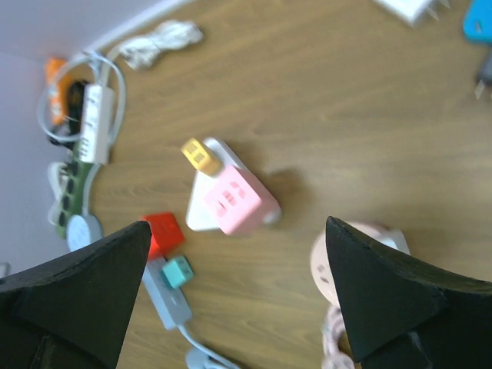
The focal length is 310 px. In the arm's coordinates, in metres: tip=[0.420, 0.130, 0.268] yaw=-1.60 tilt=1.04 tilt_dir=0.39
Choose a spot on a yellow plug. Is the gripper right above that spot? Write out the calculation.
Yellow plug: at (197, 153)
Where the gripper would land: (365, 208)
Offset right in the image ≈ -0.184 m
Offset up in the image ≈ 0.072 m
Image right, in the arm's axes = (cos(yaw), sin(yaw)) = (cos(-1.60), sin(-1.60)) = (-0.029, -1.000)
Image up, in the arm's axes = (-sin(yaw), cos(yaw)) = (1.000, -0.029)
Move = offset right · image right + offset up · image up = -0.184 · (-0.029, -1.000) + 0.072 · (1.000, -0.029) = (0.077, 0.182) m
Goal = tip + move = (0.420, 0.130) + (0.077, 0.182) = (0.497, 0.312) m
Length of the move = √(0.077² + 0.182²) = 0.198 m
Lined up (within 0.02 m)? 0.198 ≥ 0.02, so no
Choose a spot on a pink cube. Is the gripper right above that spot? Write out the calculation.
Pink cube: at (240, 201)
Where the gripper would land: (365, 208)
Offset right in the image ≈ -0.111 m
Offset up in the image ≈ 0.010 m
Image right, in the arm's axes = (cos(yaw), sin(yaw)) = (cos(-1.60), sin(-1.60)) = (-0.029, -1.000)
Image up, in the arm's axes = (-sin(yaw), cos(yaw)) = (1.000, -0.029)
Move = offset right · image right + offset up · image up = -0.111 · (-0.029, -1.000) + 0.010 · (1.000, -0.029) = (0.013, 0.111) m
Goal = tip + move = (0.420, 0.130) + (0.013, 0.111) = (0.433, 0.241) m
Length of the move = √(0.013² + 0.111²) = 0.112 m
Lined up (within 0.02 m)? 0.112 ≥ 0.02, so no
